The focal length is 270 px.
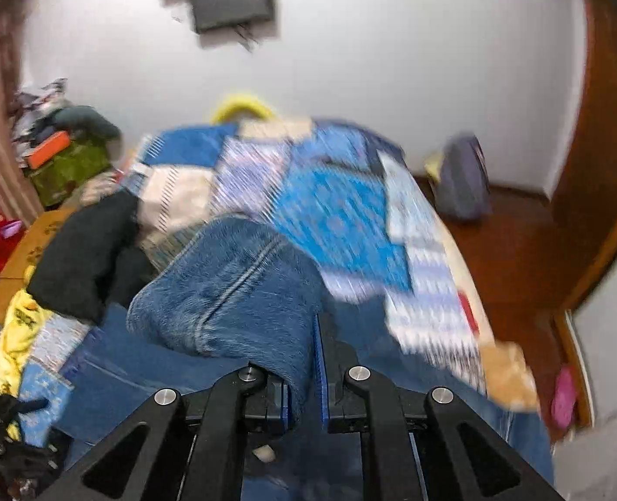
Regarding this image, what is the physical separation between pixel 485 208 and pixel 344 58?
3.499ft

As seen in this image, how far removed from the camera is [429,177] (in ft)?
4.502

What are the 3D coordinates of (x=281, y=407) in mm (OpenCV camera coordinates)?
(-7, 45, 67)

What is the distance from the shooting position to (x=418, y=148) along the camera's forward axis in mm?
1394

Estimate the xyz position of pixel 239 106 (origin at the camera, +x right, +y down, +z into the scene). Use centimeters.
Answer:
(-35.9, -76.7, 124.2)

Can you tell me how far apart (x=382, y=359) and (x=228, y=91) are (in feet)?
4.719

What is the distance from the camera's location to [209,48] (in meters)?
1.010

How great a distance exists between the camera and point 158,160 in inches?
22.64

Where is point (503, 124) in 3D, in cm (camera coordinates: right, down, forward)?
(119.3, -77.0, 118.2)

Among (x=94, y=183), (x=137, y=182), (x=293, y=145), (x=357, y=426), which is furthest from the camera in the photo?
(x=94, y=183)

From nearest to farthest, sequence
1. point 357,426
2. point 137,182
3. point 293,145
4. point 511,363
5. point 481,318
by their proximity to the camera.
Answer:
1. point 357,426
2. point 511,363
3. point 481,318
4. point 137,182
5. point 293,145

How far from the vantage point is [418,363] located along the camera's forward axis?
0.257m

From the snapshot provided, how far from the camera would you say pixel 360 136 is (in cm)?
68.7

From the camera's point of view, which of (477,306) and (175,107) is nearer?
(477,306)

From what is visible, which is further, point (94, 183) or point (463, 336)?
point (94, 183)

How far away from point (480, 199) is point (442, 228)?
0.916 m

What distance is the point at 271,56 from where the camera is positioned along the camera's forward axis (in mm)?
1065

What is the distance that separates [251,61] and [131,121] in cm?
84.3

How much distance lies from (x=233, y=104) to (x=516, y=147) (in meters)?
1.763

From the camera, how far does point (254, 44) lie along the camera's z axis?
3.337ft

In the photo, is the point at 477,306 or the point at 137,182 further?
the point at 137,182

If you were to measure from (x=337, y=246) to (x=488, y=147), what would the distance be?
150.8cm

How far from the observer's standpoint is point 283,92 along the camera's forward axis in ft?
3.971
